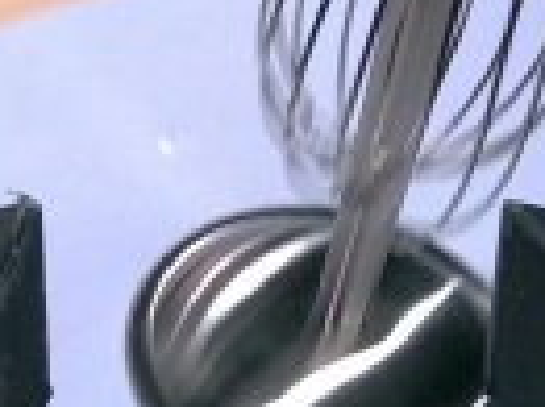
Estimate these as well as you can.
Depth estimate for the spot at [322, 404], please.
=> 30.4 centimetres.
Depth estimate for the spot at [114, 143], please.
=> 40.2 centimetres.
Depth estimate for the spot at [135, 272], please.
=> 34.5 centimetres.
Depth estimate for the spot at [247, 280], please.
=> 34.1 centimetres.
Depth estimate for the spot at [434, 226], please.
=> 38.7 centimetres.
